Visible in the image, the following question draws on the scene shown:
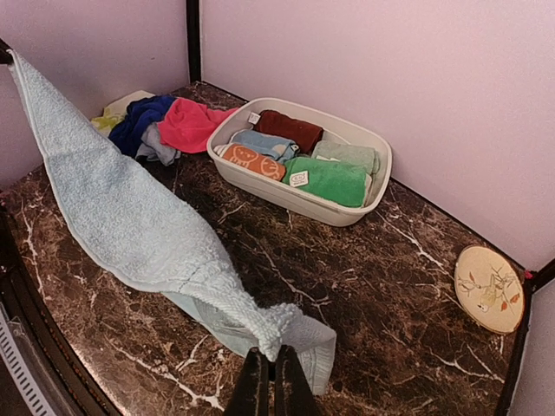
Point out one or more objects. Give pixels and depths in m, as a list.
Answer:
- round tan plate (490, 289): 0.474 m

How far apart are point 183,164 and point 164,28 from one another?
1.531ft

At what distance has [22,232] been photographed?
47.1cm

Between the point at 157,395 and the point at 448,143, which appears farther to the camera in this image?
the point at 448,143

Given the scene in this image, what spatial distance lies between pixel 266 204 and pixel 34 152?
2.061 feet

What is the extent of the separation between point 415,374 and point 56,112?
62.2 cm

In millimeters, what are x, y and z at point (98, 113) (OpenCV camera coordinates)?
(-493, -273, 730)

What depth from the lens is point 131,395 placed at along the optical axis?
0.330m

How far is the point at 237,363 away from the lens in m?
0.383

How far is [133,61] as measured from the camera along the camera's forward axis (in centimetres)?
72.8

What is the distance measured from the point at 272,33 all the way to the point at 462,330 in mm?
788

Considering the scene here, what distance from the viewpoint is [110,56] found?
65.8 centimetres

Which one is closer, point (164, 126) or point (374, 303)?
point (374, 303)

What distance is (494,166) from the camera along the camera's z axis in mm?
497

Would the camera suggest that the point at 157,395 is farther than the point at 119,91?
No

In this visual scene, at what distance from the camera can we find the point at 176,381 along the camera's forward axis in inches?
13.98

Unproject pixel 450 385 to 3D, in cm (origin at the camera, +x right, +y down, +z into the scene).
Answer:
(29.7, 29.0, 36.5)

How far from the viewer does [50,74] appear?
543 mm
